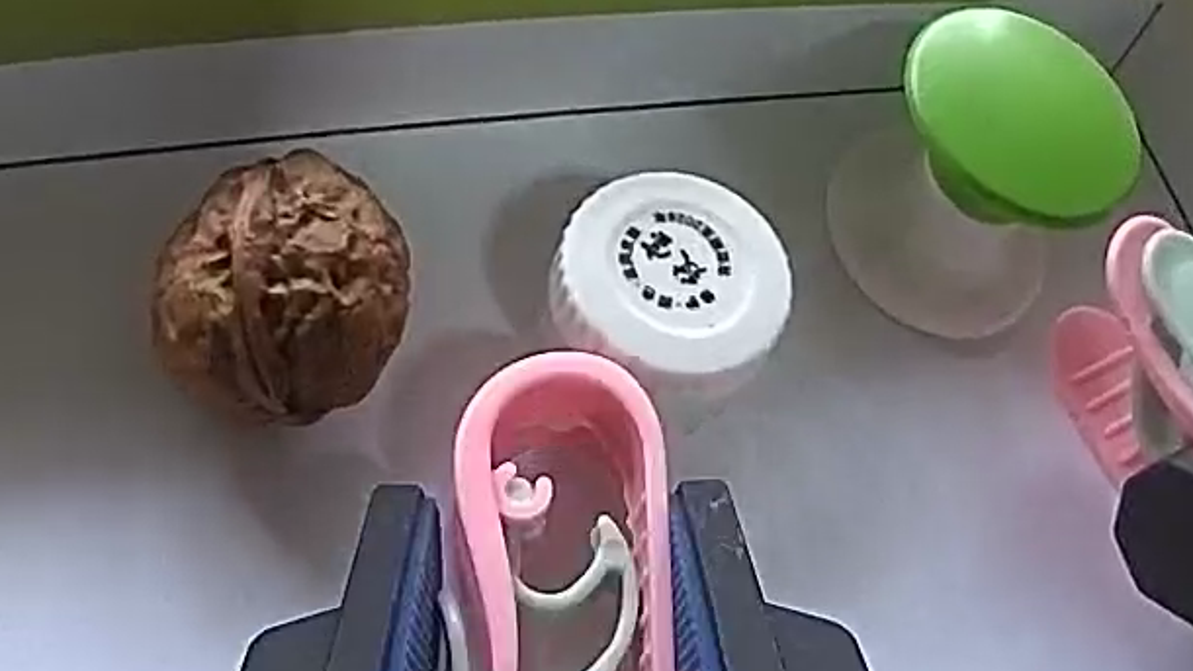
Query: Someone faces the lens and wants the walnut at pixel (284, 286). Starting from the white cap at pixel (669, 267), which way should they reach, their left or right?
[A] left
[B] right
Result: B
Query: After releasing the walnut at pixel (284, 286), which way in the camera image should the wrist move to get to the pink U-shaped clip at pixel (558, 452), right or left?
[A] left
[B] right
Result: B
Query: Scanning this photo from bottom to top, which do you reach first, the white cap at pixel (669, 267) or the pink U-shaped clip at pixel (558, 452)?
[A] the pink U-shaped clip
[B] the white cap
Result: A
